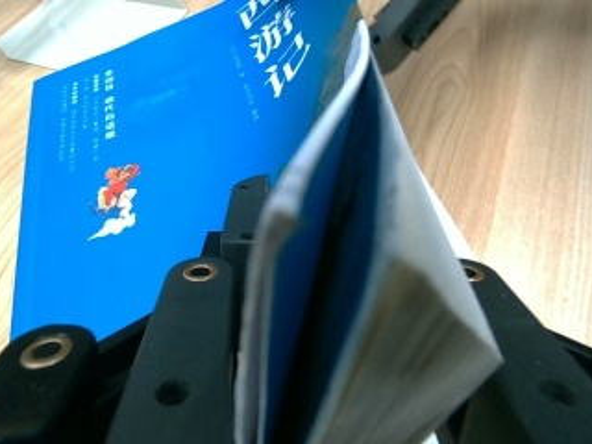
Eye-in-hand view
[INFO] point (522, 250) camera depth: 6.7 inches
[INFO] range to point (509, 130): 8.1 inches
[INFO] point (50, 330) depth: 2.5 inches
[INFO] point (152, 206) distance from viewpoint: 6.1 inches
[INFO] point (50, 161) depth: 7.2 inches
[INFO] sensor-to-point (413, 71) distance: 9.3 inches
[INFO] viewer distance to point (581, 30): 9.5 inches
